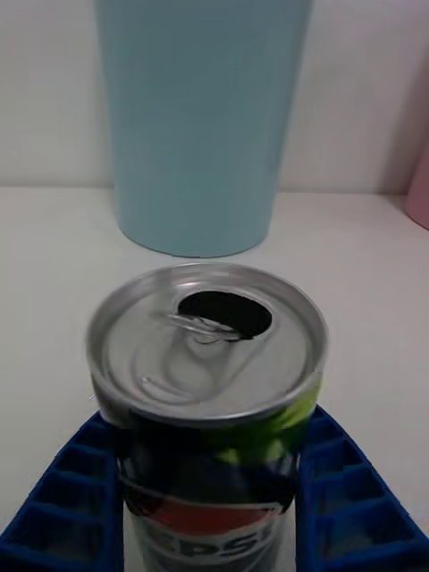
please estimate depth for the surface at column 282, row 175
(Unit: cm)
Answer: around 42.0 cm
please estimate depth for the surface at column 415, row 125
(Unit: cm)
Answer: around 39.7 cm
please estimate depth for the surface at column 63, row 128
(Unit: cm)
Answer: around 36.8 cm
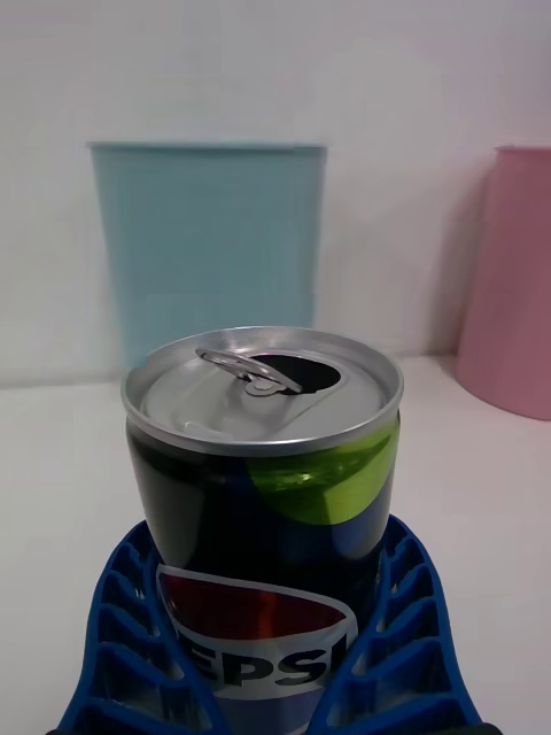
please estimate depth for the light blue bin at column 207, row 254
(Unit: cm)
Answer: around 26.4 cm
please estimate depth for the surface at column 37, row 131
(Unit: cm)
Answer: around 35.8 cm
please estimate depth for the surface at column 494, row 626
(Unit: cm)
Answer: around 22.9 cm
